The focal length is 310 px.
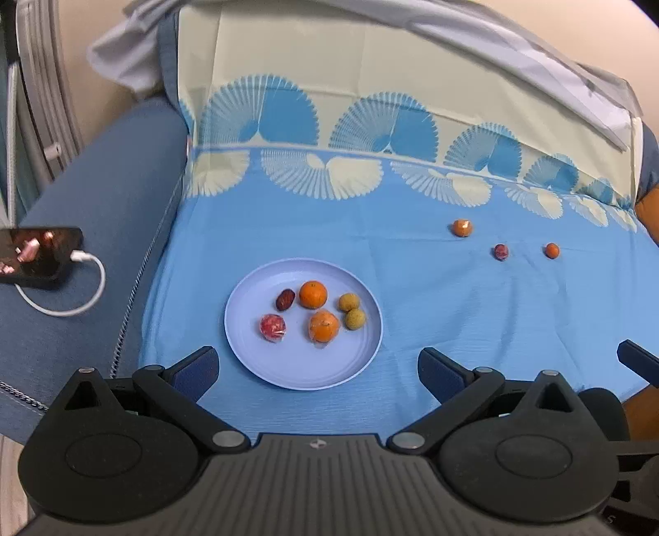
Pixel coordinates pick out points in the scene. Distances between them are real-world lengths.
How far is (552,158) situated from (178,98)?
3.455ft

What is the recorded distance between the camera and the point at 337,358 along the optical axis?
37.0 cm

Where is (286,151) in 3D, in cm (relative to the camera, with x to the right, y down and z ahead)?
(-7.8, -28.0, 65.1)

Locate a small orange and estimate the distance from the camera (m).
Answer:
(552, 250), 0.542 m

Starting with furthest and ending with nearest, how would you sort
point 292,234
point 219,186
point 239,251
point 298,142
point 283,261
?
point 298,142 → point 219,186 → point 292,234 → point 239,251 → point 283,261

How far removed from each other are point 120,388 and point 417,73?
75.9 centimetres

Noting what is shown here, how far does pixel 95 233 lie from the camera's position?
0.935ft

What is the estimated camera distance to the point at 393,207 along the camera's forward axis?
599 millimetres

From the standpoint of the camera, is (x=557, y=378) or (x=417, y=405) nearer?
(x=557, y=378)

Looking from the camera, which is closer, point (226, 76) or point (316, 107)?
point (226, 76)

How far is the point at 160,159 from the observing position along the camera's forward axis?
451 millimetres

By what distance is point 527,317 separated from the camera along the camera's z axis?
435 millimetres

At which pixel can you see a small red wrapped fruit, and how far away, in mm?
[501, 252], 521 mm

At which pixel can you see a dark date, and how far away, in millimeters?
(284, 300), 402 millimeters

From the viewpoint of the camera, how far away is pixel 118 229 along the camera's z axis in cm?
32.4

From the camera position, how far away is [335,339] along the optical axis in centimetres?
38.7

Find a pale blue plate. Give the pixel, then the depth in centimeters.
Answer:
(251,354), 35.7 centimeters

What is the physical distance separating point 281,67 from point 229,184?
0.280 m

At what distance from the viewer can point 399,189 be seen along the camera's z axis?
638 millimetres

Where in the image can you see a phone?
(37,255)

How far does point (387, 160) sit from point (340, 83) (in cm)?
21.9

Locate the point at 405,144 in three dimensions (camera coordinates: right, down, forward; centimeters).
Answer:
(20.5, -31.9, 68.2)
